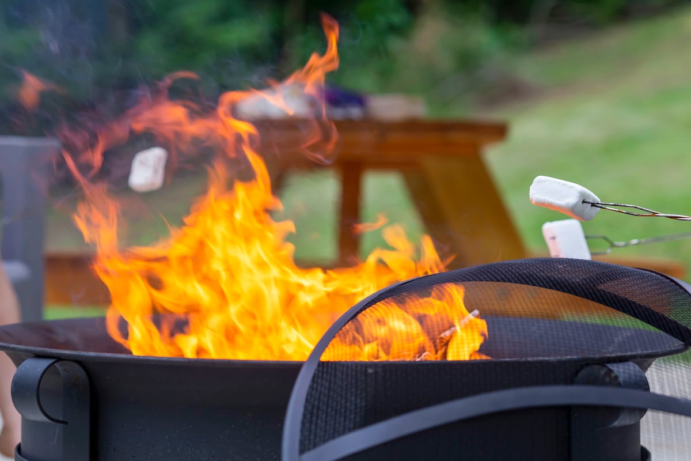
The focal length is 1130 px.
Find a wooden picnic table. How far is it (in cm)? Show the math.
Pixel: (394, 149)
Edge pixels: (45, 260), (679, 265)
Apparent size = √((679 − 45)² + (265 − 260)²) = 634 px
Actual size ≈ 154.3 cm
Depth = focal length × actual size ÷ apparent size = 1130 × 154.3 ÷ 634 = 275.0 cm
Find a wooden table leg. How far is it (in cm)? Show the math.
Pixel: (463, 211)
Edge pixels: (421, 157), (504, 259)
Apparent size = √((504 − 421)² + (259 − 157)²) = 132 px
Actual size ≈ 32.0 cm
Depth = focal length × actual size ÷ apparent size = 1130 × 32.0 ÷ 132 = 273.9 cm
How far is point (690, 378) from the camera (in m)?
1.54
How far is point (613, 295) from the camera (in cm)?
154.3
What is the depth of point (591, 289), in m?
1.54
